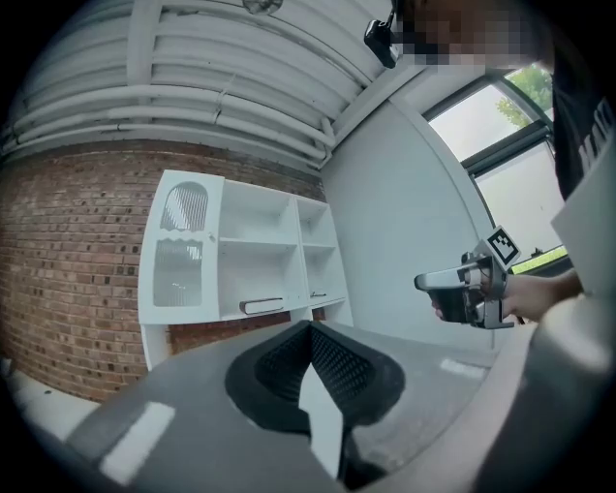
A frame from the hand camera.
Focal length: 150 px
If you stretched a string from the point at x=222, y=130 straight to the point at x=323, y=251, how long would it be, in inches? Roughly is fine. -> 49 inches.
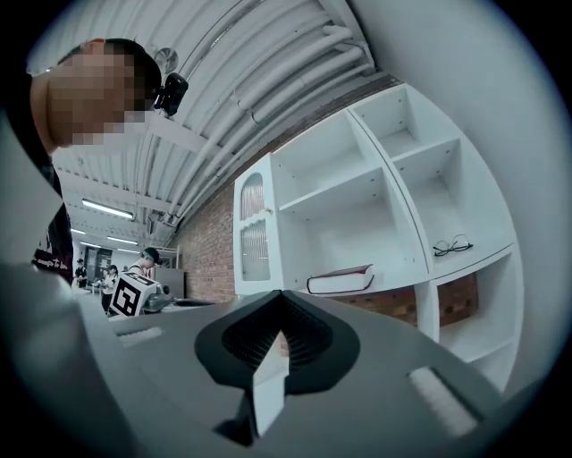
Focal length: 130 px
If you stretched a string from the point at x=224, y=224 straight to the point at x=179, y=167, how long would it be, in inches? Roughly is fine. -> 56 inches.
